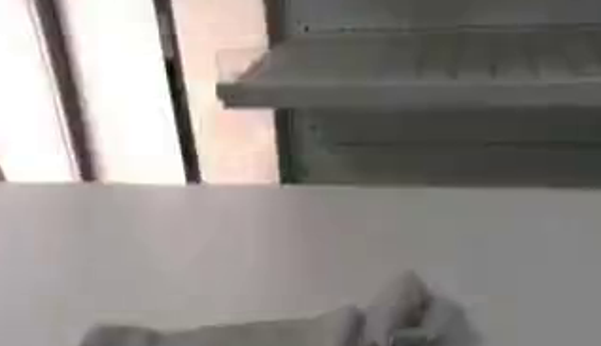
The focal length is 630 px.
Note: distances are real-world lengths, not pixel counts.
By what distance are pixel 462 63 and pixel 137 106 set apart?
1.040 metres

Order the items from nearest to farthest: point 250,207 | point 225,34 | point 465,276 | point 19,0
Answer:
point 465,276 < point 250,207 < point 225,34 < point 19,0

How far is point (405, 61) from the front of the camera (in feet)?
3.346

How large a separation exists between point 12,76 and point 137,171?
0.429 m

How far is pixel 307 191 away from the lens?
40.1 cm

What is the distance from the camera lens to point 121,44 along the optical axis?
171.4 cm

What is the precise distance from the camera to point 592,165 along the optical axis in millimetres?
1201

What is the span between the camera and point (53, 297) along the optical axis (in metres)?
0.311

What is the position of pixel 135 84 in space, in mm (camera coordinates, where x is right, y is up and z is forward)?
(-430, 230, 1747)

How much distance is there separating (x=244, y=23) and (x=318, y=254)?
4.324 ft

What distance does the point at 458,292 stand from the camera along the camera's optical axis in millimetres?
276

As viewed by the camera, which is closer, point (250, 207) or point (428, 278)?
point (428, 278)

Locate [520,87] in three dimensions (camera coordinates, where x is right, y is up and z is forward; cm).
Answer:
(30.8, 11.8, 85.7)

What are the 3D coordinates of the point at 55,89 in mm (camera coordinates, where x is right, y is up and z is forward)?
(-656, 219, 1811)

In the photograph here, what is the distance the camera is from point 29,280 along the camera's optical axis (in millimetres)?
330

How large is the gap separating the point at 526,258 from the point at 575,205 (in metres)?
0.072

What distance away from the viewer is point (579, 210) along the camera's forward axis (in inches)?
13.35

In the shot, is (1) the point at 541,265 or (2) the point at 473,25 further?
(2) the point at 473,25

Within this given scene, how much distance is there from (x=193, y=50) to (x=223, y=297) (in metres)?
1.422

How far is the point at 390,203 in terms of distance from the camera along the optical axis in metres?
0.375

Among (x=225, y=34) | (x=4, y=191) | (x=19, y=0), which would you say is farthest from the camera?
(x=19, y=0)

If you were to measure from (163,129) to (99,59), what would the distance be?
240 millimetres

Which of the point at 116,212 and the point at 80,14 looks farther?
the point at 80,14
